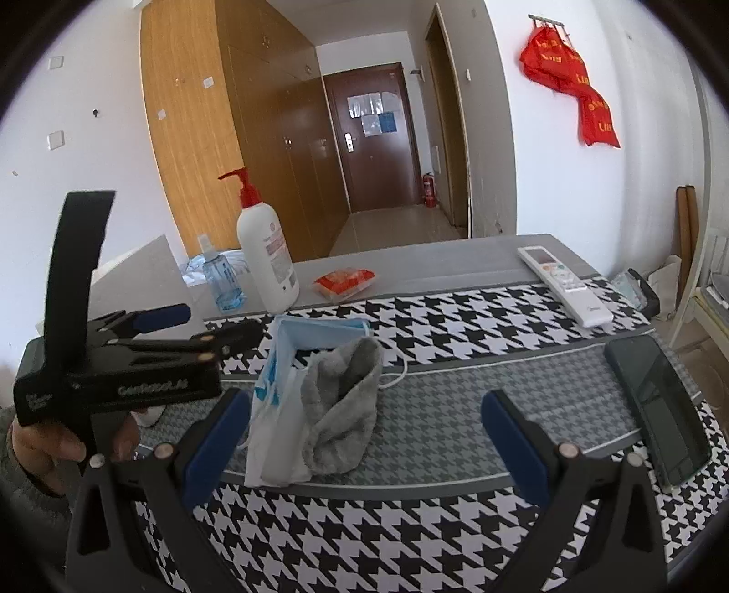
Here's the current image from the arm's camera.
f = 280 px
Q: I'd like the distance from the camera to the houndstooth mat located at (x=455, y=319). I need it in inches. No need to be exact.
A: 11 in.
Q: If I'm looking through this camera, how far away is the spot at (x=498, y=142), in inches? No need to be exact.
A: 42 in.
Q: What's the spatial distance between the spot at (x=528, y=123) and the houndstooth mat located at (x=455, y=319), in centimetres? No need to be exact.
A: 116 cm.
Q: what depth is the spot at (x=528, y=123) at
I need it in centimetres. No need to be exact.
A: 85 cm.
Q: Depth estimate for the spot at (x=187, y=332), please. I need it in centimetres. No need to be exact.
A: 31 cm.
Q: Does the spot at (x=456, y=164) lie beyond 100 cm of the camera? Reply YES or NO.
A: YES.
